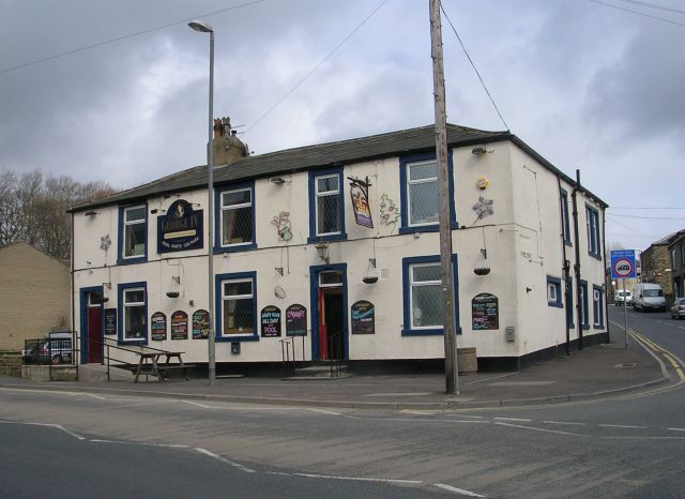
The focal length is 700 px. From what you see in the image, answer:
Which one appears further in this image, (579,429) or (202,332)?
(202,332)

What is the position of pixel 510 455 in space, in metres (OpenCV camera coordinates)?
(2.02, 2.48, 8.47)

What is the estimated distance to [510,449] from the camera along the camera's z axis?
886 centimetres

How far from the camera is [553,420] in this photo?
11.1m

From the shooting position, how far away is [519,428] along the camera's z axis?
10.4 m

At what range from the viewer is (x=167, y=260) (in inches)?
1000

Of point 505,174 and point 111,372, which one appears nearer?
point 505,174

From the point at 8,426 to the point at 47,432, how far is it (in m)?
1.21

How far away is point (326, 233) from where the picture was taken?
72.6ft

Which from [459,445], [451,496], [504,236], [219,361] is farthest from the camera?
[219,361]

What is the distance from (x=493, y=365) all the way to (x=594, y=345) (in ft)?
31.4

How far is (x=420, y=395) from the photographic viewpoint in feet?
49.3

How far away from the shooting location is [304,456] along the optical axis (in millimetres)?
8883

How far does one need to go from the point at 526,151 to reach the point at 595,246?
10.3 meters

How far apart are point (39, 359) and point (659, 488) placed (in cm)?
2380

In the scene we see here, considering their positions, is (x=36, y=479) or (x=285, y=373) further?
(x=285, y=373)

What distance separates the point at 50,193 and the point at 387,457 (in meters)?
52.6

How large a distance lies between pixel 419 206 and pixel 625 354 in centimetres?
814

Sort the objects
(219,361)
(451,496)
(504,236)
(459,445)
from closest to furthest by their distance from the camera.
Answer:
(451,496) < (459,445) < (504,236) < (219,361)

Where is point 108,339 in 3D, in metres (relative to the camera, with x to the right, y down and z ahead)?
(-8.69, 3.36, 26.12)

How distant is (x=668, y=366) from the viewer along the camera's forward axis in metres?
18.6

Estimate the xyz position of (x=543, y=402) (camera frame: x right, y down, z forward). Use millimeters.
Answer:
(3832, 2912, 13422)

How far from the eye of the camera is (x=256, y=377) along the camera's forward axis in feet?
75.4
